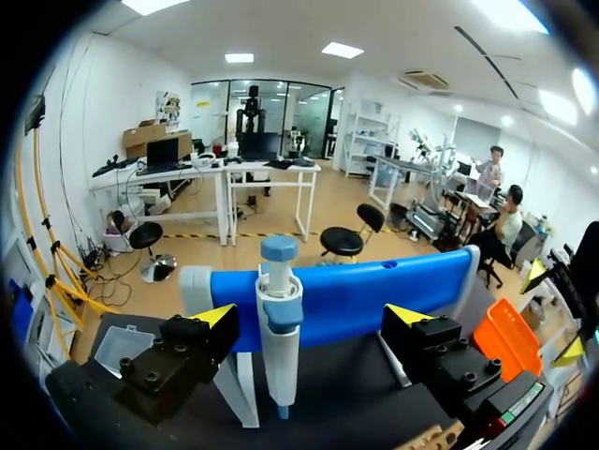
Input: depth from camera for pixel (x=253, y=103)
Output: I'd estimate 223.8 centimeters.
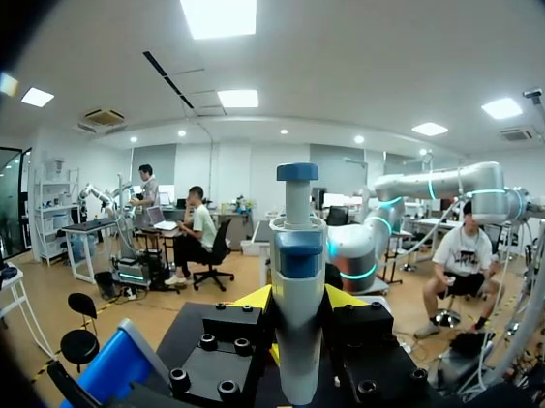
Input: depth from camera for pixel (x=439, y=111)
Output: I'd estimate 227.9 centimeters.
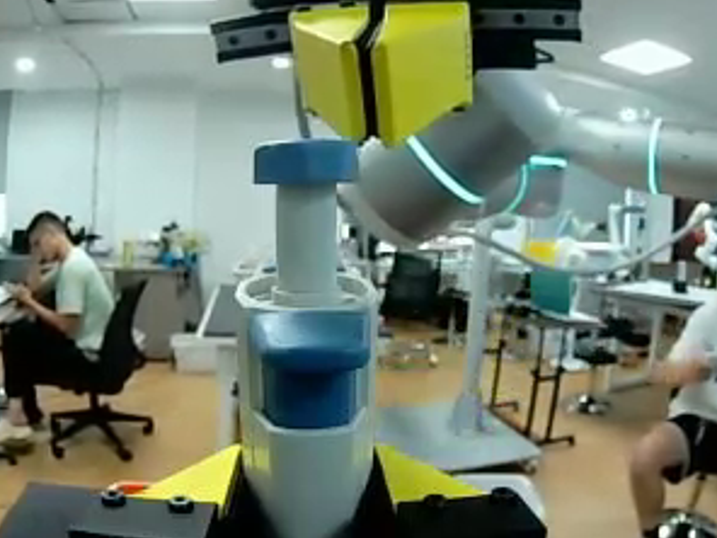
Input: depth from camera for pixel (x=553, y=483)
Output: I'd estimate 221.5 centimeters.
